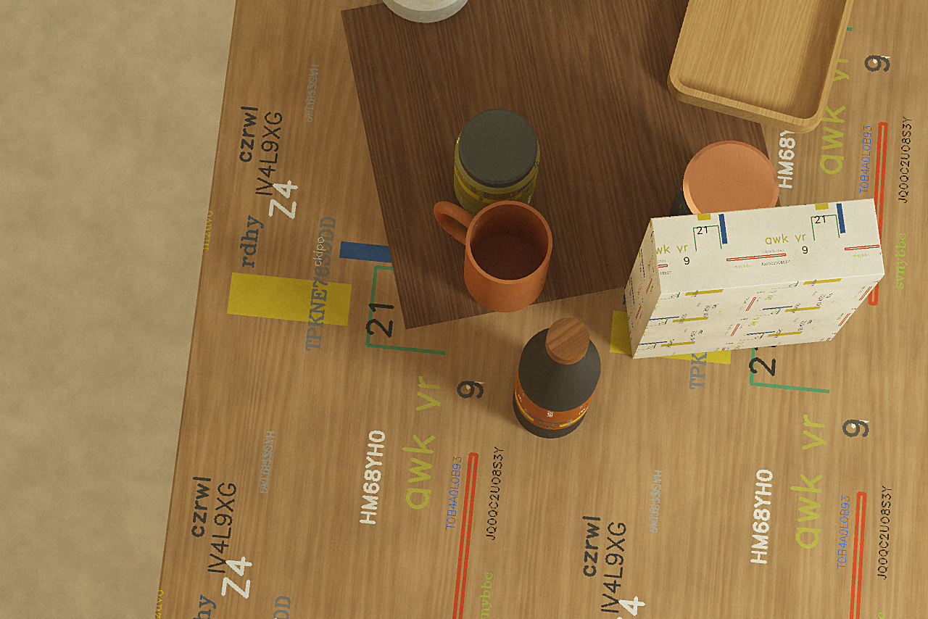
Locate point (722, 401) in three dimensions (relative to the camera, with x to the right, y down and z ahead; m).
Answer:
(0.207, 0.073, 1.773)

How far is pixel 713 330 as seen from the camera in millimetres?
1702

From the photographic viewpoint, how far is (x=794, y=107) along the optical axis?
5.996 feet

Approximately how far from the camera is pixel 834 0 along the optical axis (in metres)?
1.850

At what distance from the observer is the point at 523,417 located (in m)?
1.734

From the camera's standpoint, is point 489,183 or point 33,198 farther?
point 33,198

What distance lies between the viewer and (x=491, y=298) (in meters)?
1.751

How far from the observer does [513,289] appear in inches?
67.41

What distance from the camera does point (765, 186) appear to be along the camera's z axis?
170.0 cm

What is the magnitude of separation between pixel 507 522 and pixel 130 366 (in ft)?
3.210

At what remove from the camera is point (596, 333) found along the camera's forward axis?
5.854 feet

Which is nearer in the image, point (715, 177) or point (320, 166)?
point (715, 177)

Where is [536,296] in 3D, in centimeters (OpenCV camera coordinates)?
(5.8, -1.0, 178.1)

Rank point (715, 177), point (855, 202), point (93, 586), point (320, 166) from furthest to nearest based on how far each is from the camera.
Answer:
point (93, 586), point (320, 166), point (715, 177), point (855, 202)

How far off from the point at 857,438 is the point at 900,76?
30.8 centimetres

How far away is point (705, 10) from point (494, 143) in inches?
10.06

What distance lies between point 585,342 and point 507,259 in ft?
0.853
